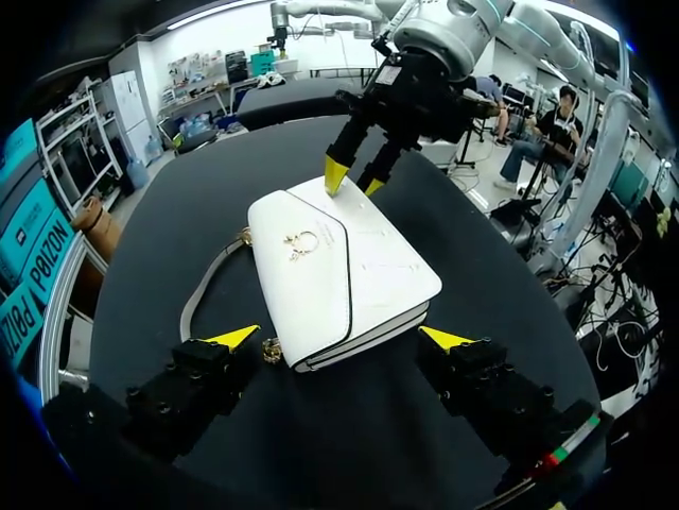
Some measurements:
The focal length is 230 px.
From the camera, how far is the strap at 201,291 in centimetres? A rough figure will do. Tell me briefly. Somewhere near 23 centimeters.
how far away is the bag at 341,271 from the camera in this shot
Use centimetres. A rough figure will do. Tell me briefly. The depth is 18 centimeters.
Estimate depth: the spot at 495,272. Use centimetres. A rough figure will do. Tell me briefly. 23 centimeters, roughly.
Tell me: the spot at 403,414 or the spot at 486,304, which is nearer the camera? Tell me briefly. Looks like the spot at 403,414.
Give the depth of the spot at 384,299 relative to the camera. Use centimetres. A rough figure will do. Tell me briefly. About 16 centimeters from the camera.
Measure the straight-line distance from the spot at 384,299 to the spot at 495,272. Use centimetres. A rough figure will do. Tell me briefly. ~18 centimeters
